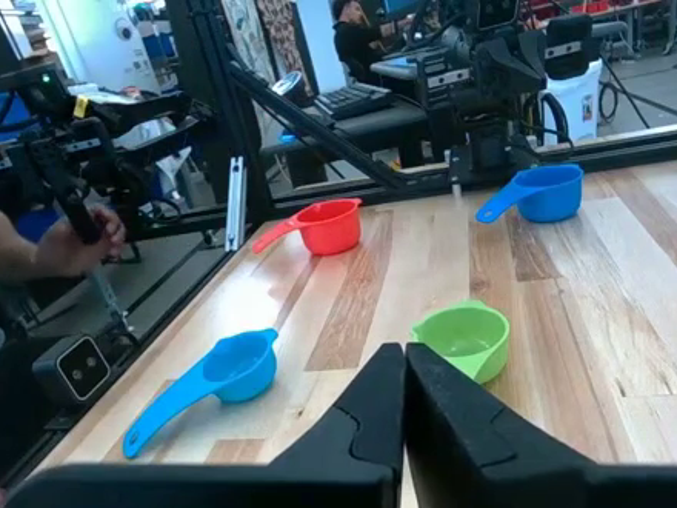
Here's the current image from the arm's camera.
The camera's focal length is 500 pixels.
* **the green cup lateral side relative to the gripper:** right
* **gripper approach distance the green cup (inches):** 9.8
